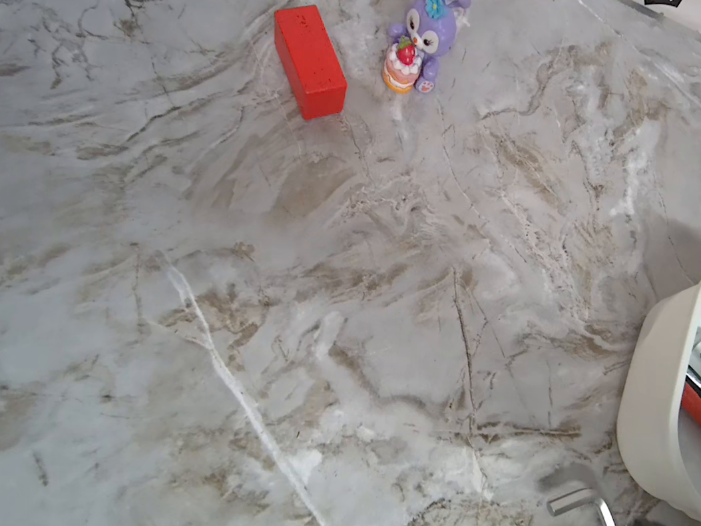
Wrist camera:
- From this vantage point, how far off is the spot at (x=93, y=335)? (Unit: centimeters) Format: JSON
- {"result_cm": 26.6}
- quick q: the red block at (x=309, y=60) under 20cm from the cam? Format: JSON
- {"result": false}
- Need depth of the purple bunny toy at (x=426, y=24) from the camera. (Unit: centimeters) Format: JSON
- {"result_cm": 29.8}
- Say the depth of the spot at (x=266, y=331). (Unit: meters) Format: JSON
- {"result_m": 0.278}
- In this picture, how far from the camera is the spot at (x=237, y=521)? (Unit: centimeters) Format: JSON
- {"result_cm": 24.8}
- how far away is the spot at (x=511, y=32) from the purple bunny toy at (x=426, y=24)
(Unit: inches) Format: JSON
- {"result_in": 4.5}
